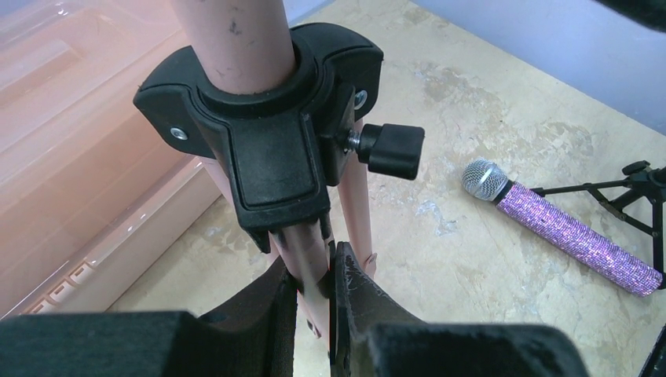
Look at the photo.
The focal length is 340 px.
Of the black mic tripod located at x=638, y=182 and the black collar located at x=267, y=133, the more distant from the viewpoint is the black mic tripod.
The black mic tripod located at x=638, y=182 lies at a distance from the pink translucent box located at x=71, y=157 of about 566 millimetres.
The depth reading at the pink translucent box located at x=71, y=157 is 273 millimetres.
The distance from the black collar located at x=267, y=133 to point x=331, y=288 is 67 millimetres.
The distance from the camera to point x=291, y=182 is 81 millimetres.
